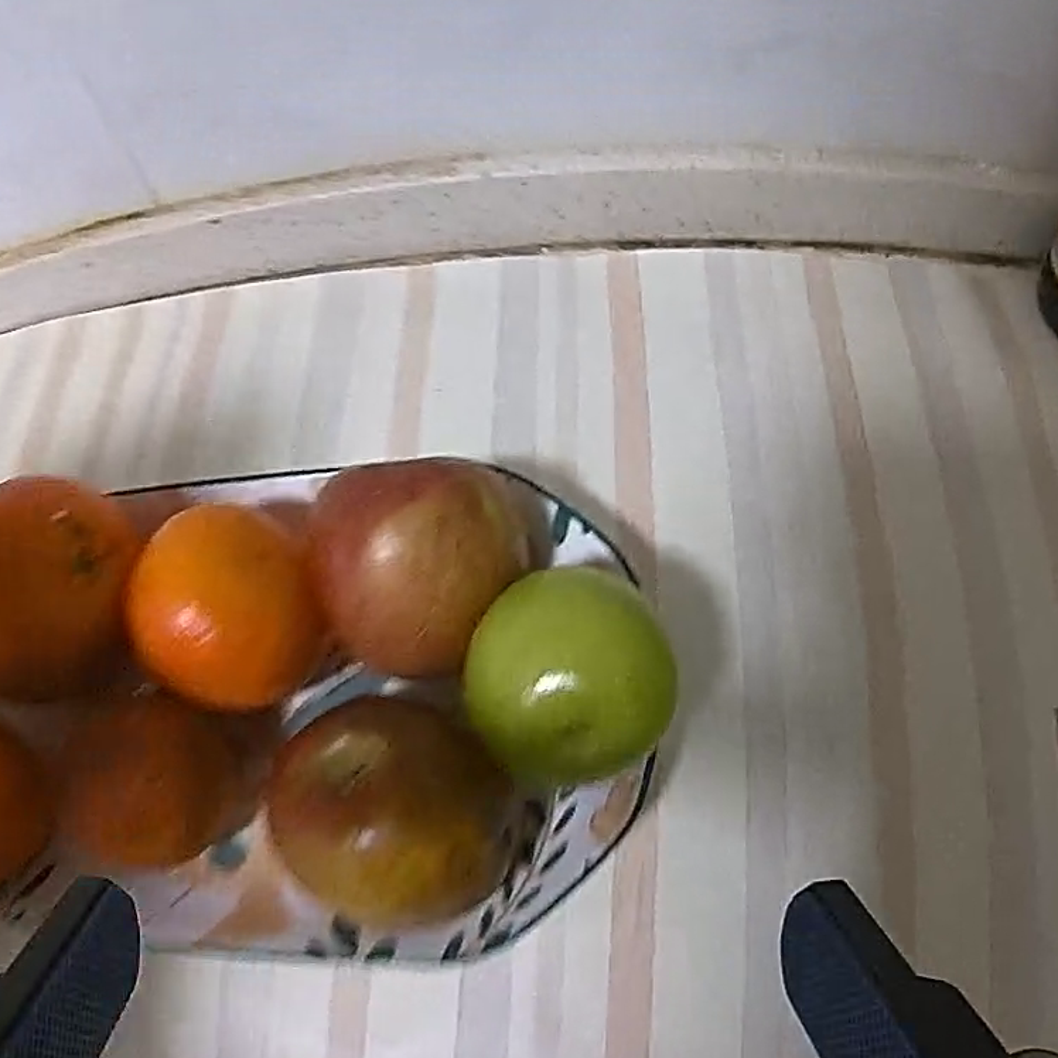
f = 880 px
Left or right: which way does the red apple located at (389, 814) travel to reach the green apple located at (570, 672) in this shot?
right
From what you can see, is the red apple located at (389, 814) too wide to fit between fingers opened to 0.1 m? Write 1 for yes and 0 for no.
0
Relative to the red apple located at (389, 814), which way is the plate located at (577, 863) in the photo: right or left?
right
In this gripper camera view, is the green apple located at (570, 672) narrow enough to fit between fingers that open to 0.09 m? Write 1 for yes and 0 for no.
1
Moving the green apple located at (570, 672) toward the plate located at (577, 863): up or down, as seen in the picture?
down
